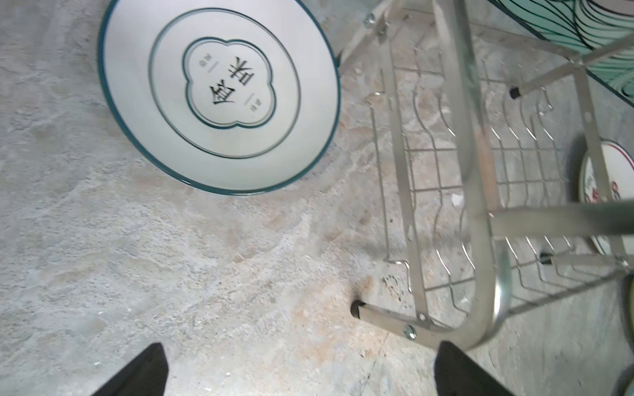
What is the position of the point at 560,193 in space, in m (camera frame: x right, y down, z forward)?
(0.371, -0.007, 0.448)

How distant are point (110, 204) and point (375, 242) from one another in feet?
0.788

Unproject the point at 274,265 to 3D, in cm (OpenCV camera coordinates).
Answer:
(-3.9, 5.7, 24.9)

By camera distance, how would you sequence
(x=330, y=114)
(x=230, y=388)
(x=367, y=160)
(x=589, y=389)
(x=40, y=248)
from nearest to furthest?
(x=40, y=248), (x=230, y=388), (x=330, y=114), (x=367, y=160), (x=589, y=389)

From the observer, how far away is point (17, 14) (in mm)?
191

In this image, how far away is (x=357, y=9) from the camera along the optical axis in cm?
32.9

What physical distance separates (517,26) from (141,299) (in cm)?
61.9

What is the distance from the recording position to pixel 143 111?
21.0 cm

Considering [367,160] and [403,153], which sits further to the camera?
[367,160]

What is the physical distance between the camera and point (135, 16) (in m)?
0.211

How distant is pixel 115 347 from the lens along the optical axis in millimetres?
193

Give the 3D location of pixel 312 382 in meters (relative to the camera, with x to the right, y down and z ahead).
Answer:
(-0.004, 0.154, 0.251)

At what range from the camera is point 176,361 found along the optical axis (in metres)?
0.208

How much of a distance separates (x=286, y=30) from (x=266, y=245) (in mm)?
199

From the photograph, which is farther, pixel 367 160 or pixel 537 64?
pixel 537 64

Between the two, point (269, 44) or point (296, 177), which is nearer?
point (296, 177)

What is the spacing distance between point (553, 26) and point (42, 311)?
30.39 inches

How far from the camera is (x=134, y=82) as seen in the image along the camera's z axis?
0.208 meters

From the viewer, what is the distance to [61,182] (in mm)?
191

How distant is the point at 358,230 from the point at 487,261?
15.1cm

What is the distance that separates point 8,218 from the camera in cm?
17.7

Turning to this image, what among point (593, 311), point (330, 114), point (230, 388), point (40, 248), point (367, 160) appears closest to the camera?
point (40, 248)

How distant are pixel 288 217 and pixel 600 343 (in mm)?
517
